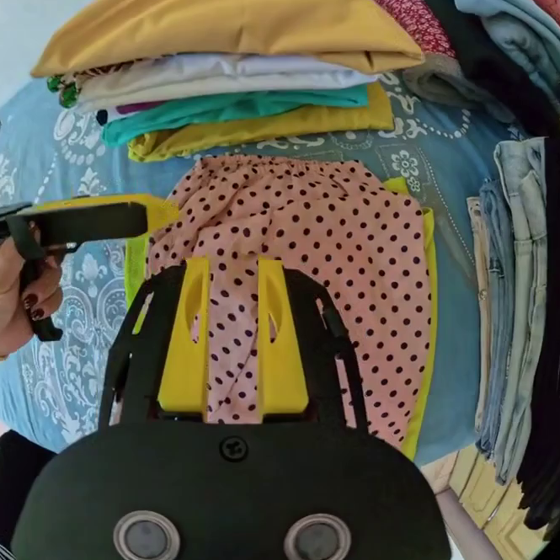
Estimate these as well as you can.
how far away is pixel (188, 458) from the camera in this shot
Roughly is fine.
4 centimeters
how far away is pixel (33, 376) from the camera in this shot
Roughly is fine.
25 centimeters
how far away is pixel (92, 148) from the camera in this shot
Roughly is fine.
28 centimeters
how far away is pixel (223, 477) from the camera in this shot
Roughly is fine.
4 centimeters
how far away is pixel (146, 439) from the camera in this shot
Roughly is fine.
4 centimeters
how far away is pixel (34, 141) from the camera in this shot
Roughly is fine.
28 centimeters
